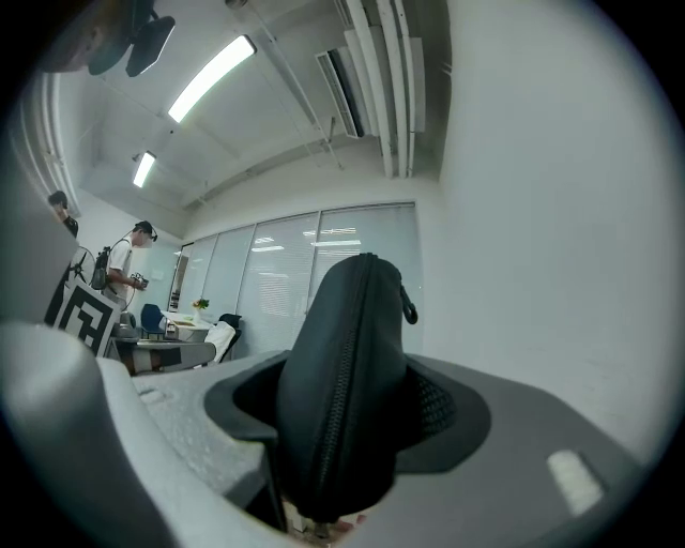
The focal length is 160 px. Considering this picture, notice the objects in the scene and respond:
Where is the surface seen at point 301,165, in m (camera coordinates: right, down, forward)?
(-0.672, -1.711, 2.206)

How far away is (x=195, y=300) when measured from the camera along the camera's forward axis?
7.475 feet

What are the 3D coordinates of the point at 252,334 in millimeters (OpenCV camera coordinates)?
(-1092, 704, 1707)

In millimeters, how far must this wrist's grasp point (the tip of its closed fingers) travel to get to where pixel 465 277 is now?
1237

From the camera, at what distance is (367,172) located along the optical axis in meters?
1.784

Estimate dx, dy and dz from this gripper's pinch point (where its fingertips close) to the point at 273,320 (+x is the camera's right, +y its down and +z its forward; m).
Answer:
(-0.769, 0.447, 1.553)

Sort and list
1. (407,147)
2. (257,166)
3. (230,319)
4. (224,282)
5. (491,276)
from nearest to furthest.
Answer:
(491,276) < (407,147) < (230,319) < (224,282) < (257,166)

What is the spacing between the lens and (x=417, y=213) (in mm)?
1469

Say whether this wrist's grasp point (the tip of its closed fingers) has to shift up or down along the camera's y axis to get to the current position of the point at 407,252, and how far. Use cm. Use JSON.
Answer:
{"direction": "up", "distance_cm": 26.4}

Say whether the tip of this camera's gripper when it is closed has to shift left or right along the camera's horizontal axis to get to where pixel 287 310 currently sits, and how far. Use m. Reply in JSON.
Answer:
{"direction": "left", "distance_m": 0.594}

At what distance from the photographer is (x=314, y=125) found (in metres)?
1.615

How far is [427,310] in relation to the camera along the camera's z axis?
48.34 inches

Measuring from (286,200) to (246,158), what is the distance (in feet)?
3.748

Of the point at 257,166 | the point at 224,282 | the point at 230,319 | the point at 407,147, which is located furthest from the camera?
the point at 257,166

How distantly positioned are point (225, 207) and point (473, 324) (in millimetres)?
3948

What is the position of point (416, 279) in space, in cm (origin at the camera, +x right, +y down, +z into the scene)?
(63.0, 4.3, 134.1)

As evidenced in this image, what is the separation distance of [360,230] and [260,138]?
2064mm

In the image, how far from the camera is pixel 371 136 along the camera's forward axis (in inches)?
73.98

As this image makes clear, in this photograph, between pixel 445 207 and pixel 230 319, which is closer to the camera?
pixel 445 207

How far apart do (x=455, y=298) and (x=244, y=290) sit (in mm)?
2321

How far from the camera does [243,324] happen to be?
1.779 metres

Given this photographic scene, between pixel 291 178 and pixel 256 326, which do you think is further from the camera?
pixel 291 178

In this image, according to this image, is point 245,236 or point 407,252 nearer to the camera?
point 407,252

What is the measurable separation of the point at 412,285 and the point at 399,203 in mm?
865

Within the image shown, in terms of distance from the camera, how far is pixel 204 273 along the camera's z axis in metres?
2.338

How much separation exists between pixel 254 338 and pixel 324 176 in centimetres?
224.1

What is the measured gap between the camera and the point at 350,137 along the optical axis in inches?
75.21
